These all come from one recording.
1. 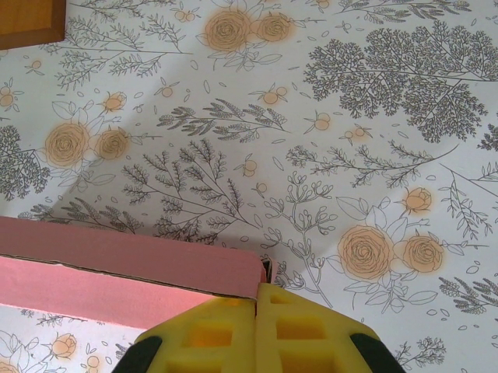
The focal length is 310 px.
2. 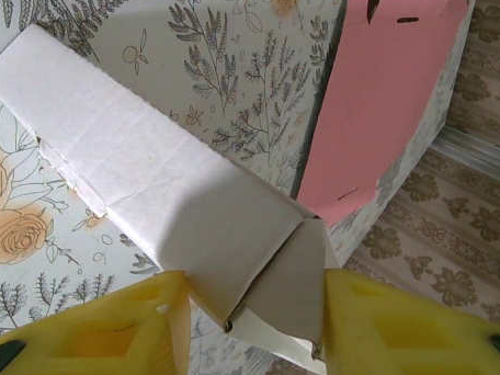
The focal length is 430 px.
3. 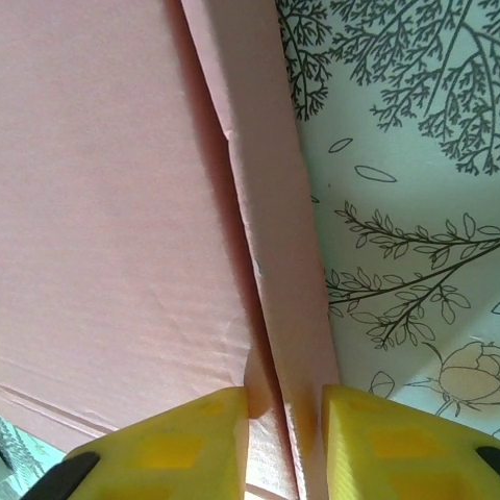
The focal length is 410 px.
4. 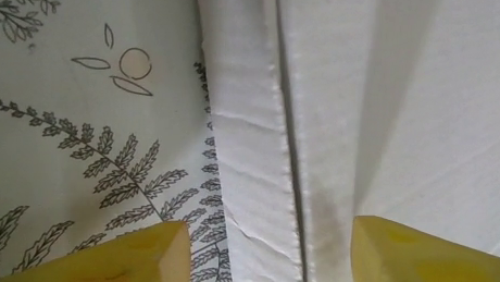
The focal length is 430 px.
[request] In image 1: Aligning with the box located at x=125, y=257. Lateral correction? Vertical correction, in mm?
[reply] 39 to the left / 14 up
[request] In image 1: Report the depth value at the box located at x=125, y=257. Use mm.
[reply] 90
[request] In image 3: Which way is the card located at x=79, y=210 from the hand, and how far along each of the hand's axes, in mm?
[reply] 55 to the left / 35 up / 34 forward
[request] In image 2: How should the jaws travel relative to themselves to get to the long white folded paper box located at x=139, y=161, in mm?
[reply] 30 to the left / 16 up / 29 forward
